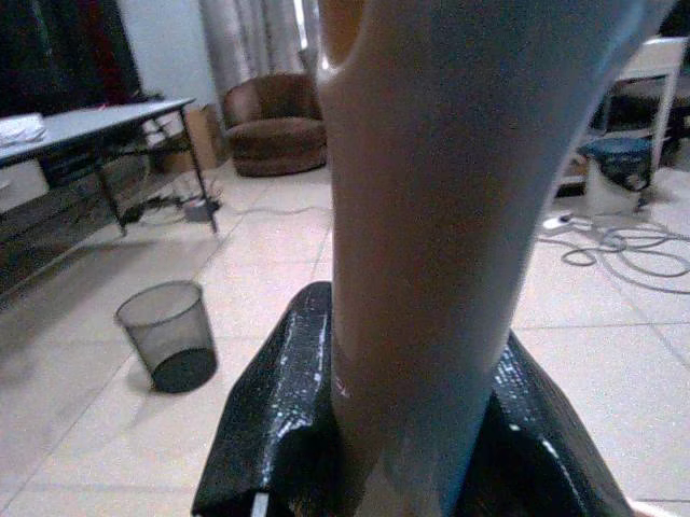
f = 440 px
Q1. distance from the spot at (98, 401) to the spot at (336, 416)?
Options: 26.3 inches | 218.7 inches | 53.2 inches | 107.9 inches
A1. 53.2 inches

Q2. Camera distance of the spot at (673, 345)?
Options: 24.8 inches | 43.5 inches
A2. 43.5 inches

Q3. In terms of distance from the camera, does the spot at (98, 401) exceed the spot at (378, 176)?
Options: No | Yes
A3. Yes

